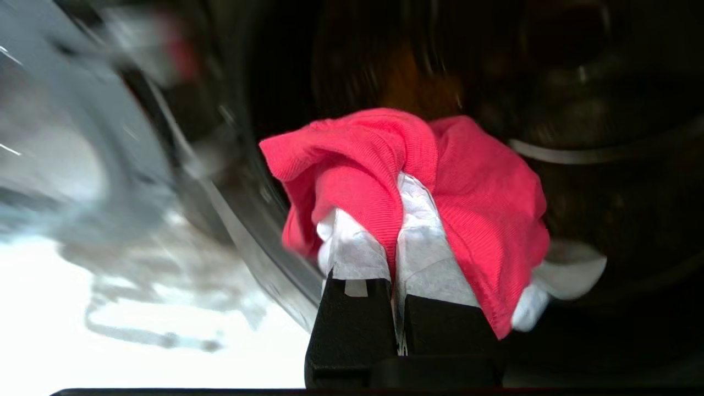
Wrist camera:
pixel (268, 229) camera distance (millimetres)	493
